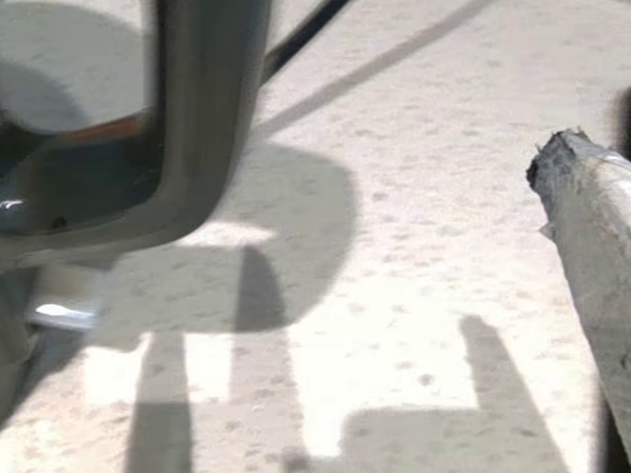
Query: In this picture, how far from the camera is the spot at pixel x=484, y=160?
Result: 350mm
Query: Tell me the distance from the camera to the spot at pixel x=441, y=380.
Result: 296mm
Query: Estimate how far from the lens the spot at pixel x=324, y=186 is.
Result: 332mm
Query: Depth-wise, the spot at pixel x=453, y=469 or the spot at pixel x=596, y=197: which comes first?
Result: the spot at pixel x=596, y=197
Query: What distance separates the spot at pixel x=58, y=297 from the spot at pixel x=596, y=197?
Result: 205mm
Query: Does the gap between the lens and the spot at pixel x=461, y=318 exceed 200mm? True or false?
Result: true
